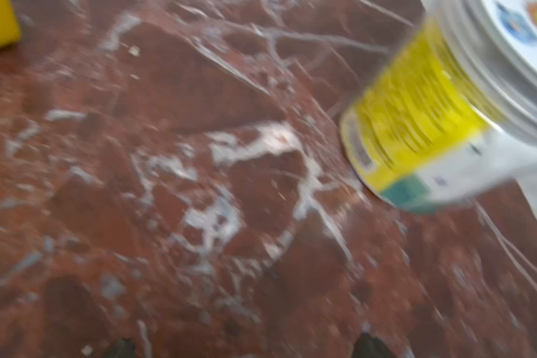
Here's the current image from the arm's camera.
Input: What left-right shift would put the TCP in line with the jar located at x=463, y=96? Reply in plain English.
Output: Laterally, the jar located at x=463, y=96 lies away from the gripper tips by 8.3 cm right.
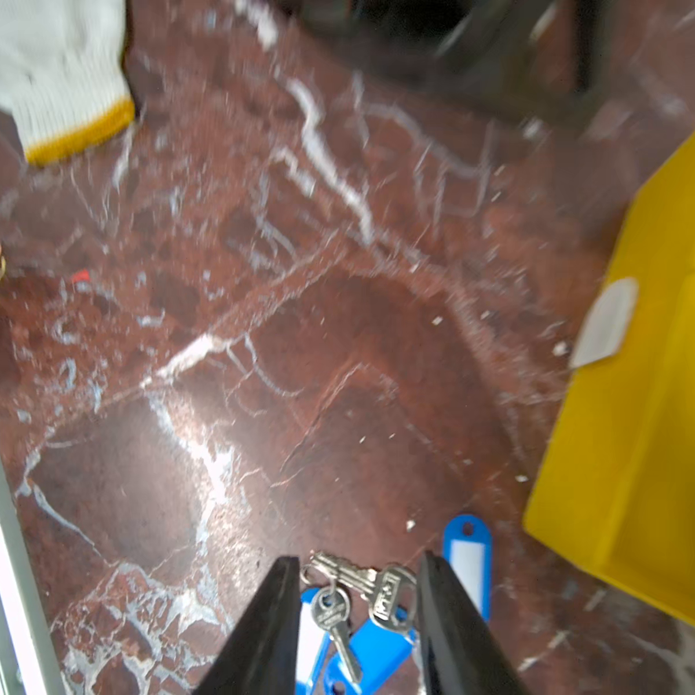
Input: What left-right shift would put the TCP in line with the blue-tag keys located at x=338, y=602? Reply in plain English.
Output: Laterally, the blue-tag keys located at x=338, y=602 lies away from the gripper tips by 1.0 cm left.
